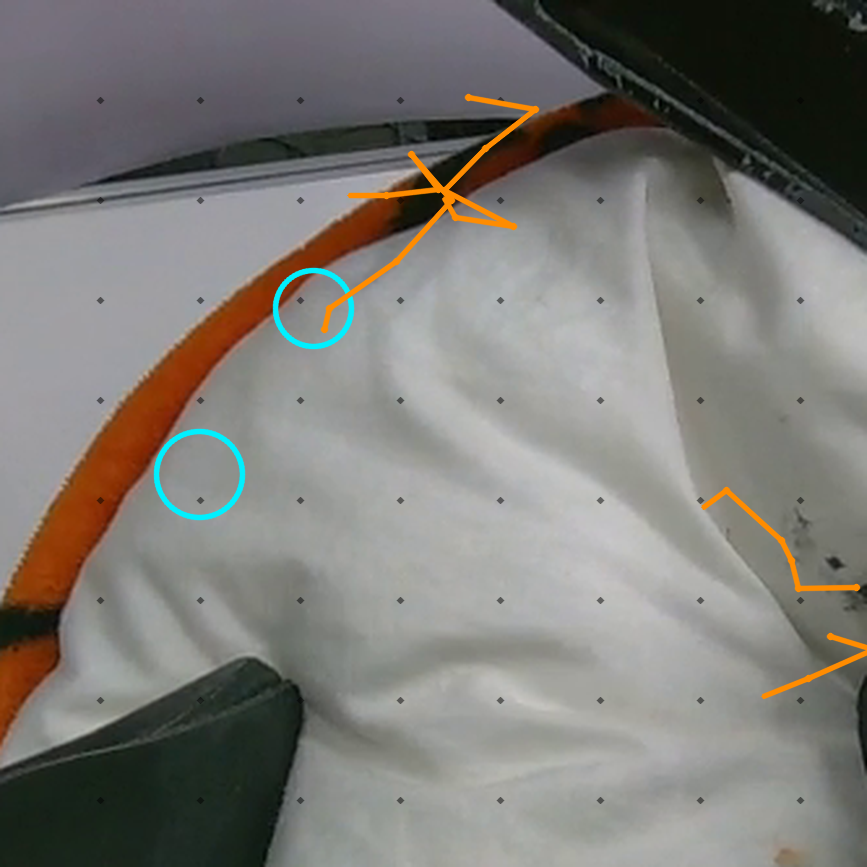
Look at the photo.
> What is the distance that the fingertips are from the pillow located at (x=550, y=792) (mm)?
30 mm.
